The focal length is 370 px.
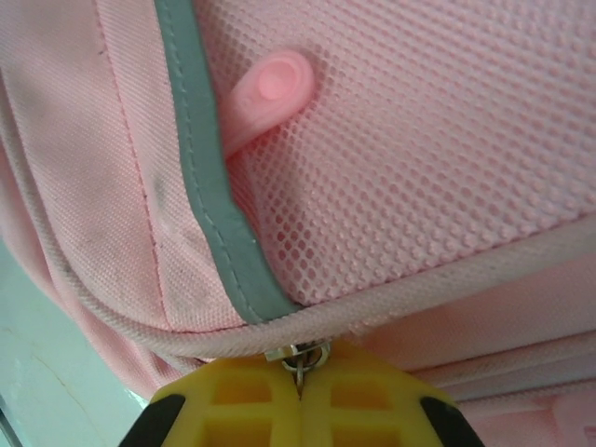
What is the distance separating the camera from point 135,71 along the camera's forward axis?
8.5cm

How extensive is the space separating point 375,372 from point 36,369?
0.28 meters

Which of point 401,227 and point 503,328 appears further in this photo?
point 503,328

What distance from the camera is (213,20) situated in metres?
0.08

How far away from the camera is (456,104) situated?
63 millimetres

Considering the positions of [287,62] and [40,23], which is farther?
[40,23]

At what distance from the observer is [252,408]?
0.06 m

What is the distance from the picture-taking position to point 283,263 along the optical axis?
72mm

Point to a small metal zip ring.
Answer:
(300,358)

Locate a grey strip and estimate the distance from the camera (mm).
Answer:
(209, 186), 72 mm

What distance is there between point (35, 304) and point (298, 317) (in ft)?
0.89

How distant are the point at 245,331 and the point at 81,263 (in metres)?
0.05

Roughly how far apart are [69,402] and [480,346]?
264mm

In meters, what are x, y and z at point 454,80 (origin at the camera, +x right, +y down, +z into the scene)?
(0.028, -0.025, 0.063)

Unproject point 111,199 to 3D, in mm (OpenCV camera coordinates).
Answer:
(-45, -6, 88)

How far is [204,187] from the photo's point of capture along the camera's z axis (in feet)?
0.24

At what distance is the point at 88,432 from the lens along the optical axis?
0.771ft

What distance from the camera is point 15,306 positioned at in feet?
0.88
